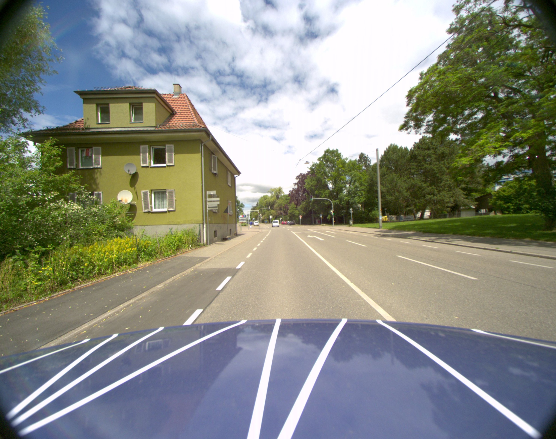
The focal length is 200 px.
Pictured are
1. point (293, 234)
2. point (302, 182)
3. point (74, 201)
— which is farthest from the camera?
point (302, 182)

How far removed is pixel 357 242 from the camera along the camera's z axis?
1311cm

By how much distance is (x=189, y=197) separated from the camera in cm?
1177

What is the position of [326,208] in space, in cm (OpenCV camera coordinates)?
(1250, -343, 5122)

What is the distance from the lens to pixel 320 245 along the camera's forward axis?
12121 mm

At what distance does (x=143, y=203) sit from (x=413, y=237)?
1868 centimetres

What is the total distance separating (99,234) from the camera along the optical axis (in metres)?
7.56

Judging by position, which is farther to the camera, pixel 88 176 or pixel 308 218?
pixel 308 218

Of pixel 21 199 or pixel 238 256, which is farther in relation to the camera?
pixel 238 256

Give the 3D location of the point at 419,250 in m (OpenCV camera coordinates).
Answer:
(6.95, 1.45, 9.66)

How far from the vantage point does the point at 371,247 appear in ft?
35.6

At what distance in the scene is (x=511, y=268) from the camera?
621 centimetres

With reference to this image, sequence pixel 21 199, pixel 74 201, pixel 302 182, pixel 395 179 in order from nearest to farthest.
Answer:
pixel 21 199 → pixel 74 201 → pixel 395 179 → pixel 302 182

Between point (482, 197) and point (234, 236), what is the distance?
179 feet

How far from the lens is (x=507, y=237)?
1105 centimetres

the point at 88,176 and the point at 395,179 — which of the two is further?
the point at 395,179

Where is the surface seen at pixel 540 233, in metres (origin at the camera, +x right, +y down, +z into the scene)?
(14.33, 0.66, 10.72)

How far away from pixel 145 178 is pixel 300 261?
1059 centimetres

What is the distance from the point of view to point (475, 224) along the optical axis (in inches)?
724

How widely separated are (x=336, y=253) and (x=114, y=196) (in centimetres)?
1325

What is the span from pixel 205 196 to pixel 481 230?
1976cm

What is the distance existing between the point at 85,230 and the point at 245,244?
824 cm

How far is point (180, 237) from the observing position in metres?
9.73
